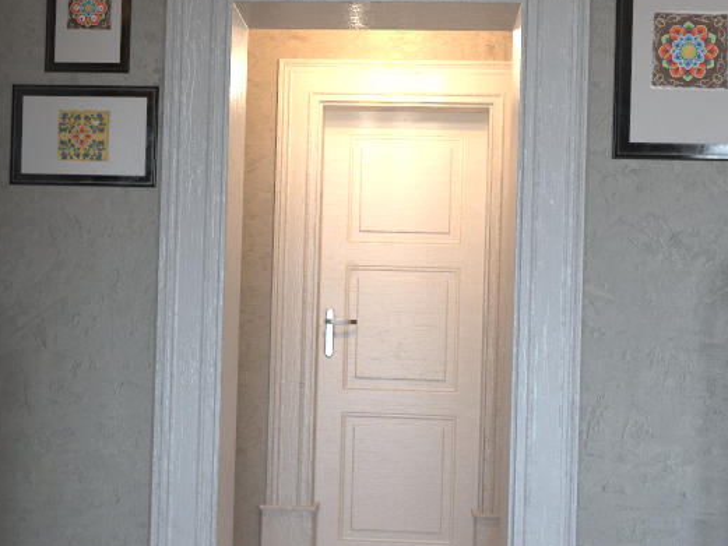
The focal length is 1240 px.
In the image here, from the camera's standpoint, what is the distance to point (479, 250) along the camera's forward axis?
234 inches

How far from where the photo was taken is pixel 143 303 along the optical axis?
4.00m

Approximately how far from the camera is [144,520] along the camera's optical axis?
13.0 feet

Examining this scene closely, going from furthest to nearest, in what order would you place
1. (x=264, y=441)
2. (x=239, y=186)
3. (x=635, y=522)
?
(x=264, y=441) → (x=239, y=186) → (x=635, y=522)

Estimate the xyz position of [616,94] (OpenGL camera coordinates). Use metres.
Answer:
(0.79, 0.56, -3.95)

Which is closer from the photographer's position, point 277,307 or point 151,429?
point 151,429

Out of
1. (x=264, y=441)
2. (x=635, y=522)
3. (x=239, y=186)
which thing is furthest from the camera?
(x=264, y=441)

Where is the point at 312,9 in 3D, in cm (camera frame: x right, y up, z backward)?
(-17, 87, -412)

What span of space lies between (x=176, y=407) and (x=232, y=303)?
0.43 metres

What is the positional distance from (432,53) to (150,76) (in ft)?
6.84

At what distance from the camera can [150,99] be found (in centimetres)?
402

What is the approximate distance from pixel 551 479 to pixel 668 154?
1.09 m

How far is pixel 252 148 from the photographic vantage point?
5834mm

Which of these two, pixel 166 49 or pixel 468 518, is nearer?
pixel 166 49

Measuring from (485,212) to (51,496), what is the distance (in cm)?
271

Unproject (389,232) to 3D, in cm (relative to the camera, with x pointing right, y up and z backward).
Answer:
(12, 19, -596)

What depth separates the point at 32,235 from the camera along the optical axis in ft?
13.2

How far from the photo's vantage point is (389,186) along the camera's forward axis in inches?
235

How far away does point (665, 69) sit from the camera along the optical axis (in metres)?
3.96

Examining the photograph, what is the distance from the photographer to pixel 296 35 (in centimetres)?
585

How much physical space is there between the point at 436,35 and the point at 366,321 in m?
1.38

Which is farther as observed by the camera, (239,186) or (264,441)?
(264,441)

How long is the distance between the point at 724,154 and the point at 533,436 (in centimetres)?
107
